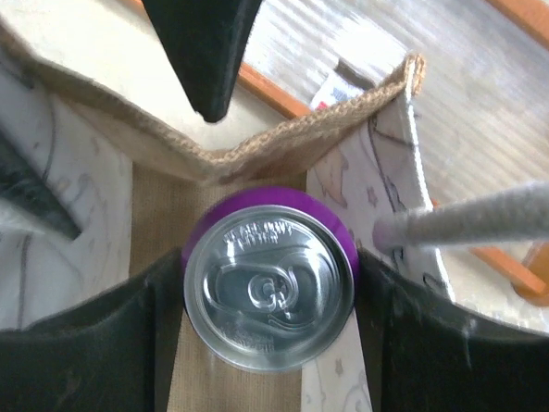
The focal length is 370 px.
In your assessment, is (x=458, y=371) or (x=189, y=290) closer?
(x=458, y=371)

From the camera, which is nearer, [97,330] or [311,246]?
[97,330]

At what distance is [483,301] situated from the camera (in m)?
0.270

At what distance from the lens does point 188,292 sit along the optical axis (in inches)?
4.53

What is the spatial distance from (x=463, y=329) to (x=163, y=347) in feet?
0.267

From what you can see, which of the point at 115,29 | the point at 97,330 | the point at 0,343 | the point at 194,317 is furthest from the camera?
the point at 115,29

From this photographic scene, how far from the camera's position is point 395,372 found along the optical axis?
0.300 feet

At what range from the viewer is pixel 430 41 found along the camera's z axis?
278mm

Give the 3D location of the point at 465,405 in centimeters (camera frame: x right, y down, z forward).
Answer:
(3.4, 3.5, 6.3)

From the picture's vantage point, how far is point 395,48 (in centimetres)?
27.4

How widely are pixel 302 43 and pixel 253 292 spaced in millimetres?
209

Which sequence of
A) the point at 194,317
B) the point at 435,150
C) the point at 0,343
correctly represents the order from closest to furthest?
the point at 0,343
the point at 194,317
the point at 435,150

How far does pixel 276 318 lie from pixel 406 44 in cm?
24.4

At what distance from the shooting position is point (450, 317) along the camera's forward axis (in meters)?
0.079

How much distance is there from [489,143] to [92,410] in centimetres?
30.4

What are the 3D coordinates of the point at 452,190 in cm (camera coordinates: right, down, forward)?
(13.3, -1.2, 27.1)

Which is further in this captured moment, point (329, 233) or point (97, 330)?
point (329, 233)

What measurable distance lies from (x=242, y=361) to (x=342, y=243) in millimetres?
50

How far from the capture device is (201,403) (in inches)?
9.23

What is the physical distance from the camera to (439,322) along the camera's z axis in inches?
2.92

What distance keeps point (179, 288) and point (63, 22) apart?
22.3 cm

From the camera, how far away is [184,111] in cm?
25.1

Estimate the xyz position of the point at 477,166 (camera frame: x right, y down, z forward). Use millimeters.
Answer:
(154, -30, 276)
